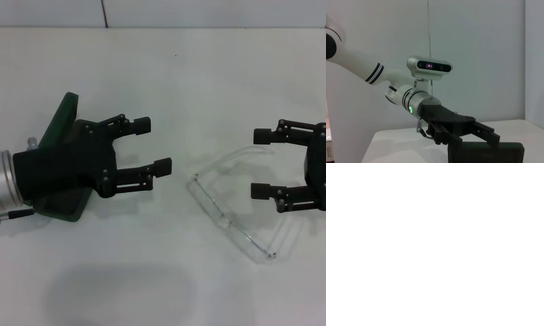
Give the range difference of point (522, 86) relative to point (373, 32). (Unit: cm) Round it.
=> 12 centimetres
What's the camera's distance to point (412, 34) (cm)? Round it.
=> 75 centimetres
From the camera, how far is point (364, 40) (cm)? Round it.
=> 73 centimetres
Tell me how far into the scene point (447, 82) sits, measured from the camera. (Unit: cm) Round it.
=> 80 centimetres
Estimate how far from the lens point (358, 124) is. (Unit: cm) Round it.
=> 78 centimetres
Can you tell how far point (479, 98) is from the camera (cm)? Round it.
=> 83 centimetres
